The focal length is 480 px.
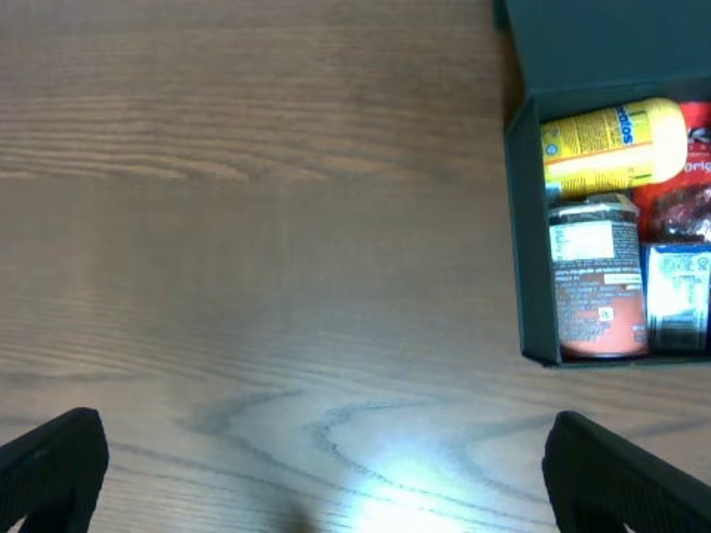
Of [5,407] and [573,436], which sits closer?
[573,436]

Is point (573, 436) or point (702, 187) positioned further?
point (702, 187)

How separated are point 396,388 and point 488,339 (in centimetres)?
8.4

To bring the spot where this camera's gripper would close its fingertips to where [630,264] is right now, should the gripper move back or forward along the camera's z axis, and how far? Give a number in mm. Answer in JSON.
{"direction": "forward", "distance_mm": 230}

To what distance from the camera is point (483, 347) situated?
0.40 meters

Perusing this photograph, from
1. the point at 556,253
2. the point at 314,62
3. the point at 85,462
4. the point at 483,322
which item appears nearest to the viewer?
the point at 85,462

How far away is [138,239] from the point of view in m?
0.43

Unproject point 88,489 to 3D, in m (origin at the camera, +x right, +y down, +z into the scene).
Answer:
(-0.051, 0.043, 0.088)

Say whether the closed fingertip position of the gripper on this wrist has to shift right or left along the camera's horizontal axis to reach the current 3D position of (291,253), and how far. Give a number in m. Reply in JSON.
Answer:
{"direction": "left", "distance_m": 0.048}

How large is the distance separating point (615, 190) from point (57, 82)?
1.661ft

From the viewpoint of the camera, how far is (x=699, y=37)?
325 millimetres

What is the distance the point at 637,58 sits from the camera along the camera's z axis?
12.81 inches

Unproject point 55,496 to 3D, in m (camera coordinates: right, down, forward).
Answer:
(-0.051, 0.040, 0.078)

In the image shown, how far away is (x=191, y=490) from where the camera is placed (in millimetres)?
409

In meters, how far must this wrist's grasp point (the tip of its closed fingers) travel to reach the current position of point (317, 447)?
0.33

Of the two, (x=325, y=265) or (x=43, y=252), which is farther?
(x=43, y=252)

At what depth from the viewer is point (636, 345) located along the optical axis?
32.0 centimetres

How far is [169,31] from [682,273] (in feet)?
1.54

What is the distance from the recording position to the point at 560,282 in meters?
0.33

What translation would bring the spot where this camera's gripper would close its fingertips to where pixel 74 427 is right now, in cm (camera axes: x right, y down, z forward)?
(-4.3, -0.4, -1.2)

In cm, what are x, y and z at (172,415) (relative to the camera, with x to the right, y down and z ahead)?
(-16.3, 13.3, 41.6)

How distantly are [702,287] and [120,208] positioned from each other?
466mm

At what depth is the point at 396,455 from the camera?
39.5 centimetres

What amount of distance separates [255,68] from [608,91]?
28.6cm

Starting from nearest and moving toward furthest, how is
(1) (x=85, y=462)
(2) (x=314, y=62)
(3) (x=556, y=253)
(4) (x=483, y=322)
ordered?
(1) (x=85, y=462) < (3) (x=556, y=253) < (4) (x=483, y=322) < (2) (x=314, y=62)

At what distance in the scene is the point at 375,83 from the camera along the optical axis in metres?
0.42

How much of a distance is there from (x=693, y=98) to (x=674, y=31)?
0.05 metres
